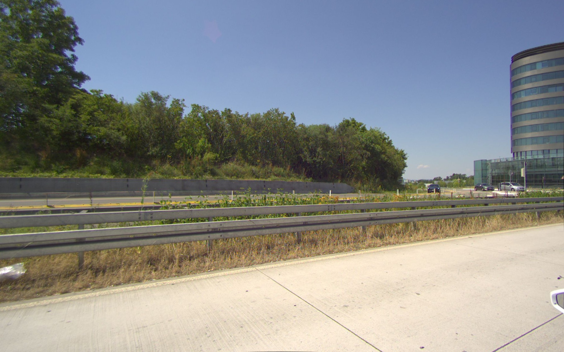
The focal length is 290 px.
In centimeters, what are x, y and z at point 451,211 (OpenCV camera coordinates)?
(518, 98, 894)

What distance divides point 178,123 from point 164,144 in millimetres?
4844

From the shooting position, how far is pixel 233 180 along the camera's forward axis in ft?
73.3

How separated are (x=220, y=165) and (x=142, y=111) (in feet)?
26.3

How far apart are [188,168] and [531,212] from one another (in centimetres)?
2006

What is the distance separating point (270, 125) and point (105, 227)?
23.8 m

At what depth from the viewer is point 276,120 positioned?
98.5ft

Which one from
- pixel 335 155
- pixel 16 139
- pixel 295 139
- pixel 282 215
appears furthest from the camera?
pixel 335 155

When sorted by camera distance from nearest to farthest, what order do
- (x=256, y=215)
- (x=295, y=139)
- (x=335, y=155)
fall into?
1. (x=256, y=215)
2. (x=295, y=139)
3. (x=335, y=155)

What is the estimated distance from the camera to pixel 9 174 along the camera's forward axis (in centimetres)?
1518

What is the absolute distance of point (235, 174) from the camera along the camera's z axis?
77.1ft

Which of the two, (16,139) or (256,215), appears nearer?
(256,215)

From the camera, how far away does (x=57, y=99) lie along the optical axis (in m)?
20.1

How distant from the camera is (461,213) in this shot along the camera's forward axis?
9.16m

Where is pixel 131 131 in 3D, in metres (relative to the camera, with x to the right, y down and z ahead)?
(-10.88, -3.18, 20.61)

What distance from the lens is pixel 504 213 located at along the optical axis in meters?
11.0

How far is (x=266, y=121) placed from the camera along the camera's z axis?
28.8 m

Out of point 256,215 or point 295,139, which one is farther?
point 295,139

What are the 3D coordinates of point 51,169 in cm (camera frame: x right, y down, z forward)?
(-1335, -48, 1658)

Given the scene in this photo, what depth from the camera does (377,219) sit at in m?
7.34

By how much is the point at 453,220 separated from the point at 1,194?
20493mm

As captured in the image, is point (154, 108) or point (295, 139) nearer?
point (154, 108)

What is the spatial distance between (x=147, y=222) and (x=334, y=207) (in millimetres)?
4169
